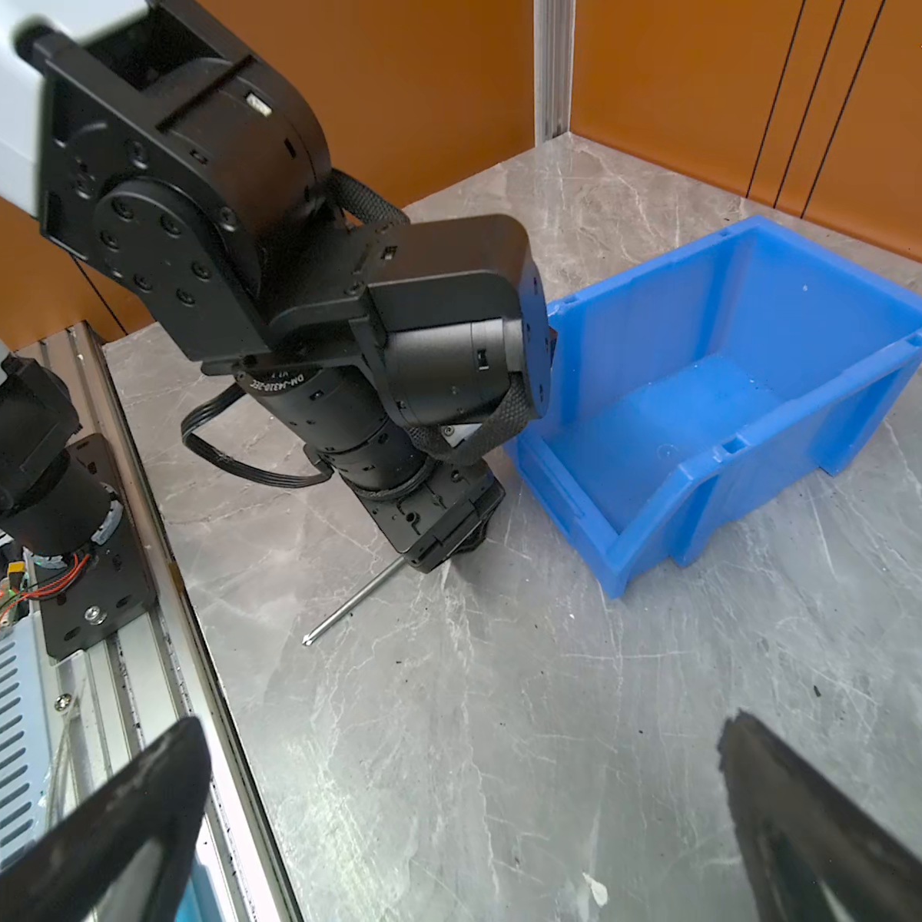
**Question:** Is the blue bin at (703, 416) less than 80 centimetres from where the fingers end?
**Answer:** Yes.

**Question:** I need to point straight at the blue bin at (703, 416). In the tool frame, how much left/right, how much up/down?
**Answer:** Right 19.8 centimetres, down 8.1 centimetres.

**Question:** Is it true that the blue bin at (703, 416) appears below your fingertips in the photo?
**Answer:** No.

